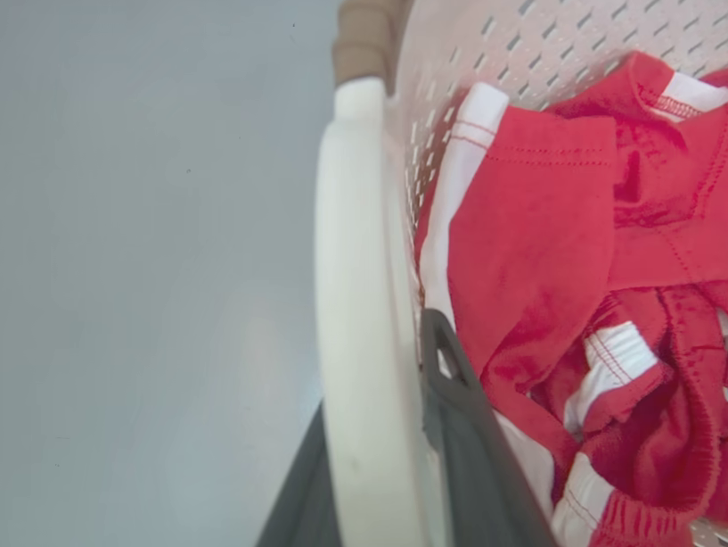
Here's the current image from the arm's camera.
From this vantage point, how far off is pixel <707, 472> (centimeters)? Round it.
From the viewpoint of this photo, pixel <707, 472> is 15cm away.
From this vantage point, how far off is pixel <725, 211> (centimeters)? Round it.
From the viewpoint of this photo, pixel <725, 211> is 15cm away.
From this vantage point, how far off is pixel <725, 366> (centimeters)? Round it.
From the viewpoint of this photo, pixel <725, 366> is 16cm away.
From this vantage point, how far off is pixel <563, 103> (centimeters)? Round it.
From the viewpoint of this photo, pixel <563, 103> is 17cm away.
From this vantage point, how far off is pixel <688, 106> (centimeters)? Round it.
From the viewpoint of this photo, pixel <688, 106> is 16cm away.
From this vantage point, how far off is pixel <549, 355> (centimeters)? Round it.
From the viewpoint of this photo, pixel <549, 355> is 17cm away.
